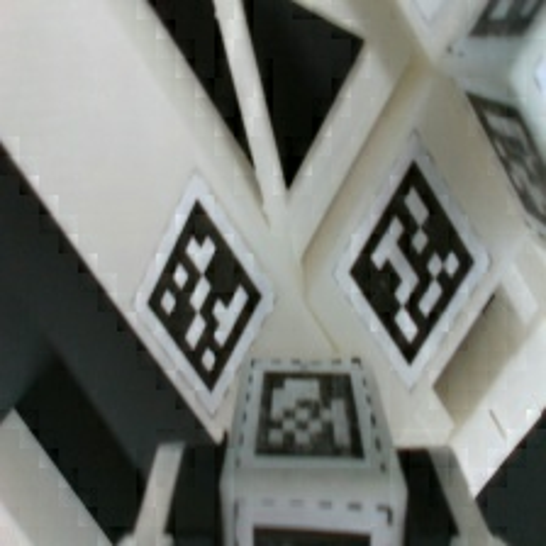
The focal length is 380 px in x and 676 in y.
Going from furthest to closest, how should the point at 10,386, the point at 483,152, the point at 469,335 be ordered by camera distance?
1. the point at 10,386
2. the point at 469,335
3. the point at 483,152

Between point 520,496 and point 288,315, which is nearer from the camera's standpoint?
point 288,315

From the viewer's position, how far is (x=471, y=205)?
8.5cm

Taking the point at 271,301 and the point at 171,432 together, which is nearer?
the point at 271,301

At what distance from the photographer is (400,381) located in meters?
0.093

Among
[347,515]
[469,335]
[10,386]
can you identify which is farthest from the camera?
[10,386]

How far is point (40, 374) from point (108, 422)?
4.0 centimetres

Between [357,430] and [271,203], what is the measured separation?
0.041 metres

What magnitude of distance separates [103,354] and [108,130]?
5.46 inches

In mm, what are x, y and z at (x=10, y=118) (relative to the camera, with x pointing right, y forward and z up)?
(-59, 86, 19)

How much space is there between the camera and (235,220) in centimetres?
8.8

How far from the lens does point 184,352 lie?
94 mm

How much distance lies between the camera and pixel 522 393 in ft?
0.556

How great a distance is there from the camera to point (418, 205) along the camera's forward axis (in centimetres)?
8.6

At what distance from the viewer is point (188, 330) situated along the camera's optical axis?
93 mm

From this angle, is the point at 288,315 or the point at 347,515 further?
the point at 288,315

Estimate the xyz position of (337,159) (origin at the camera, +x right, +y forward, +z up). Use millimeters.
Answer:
(15, 93, 15)

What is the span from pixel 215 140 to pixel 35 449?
0.191m

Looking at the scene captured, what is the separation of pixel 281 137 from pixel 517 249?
0.115 meters

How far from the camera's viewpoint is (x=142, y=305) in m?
0.093

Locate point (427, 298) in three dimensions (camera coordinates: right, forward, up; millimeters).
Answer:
(35, 89, -4)

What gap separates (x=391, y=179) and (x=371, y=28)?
20 millimetres

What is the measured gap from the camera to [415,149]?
3.28 inches
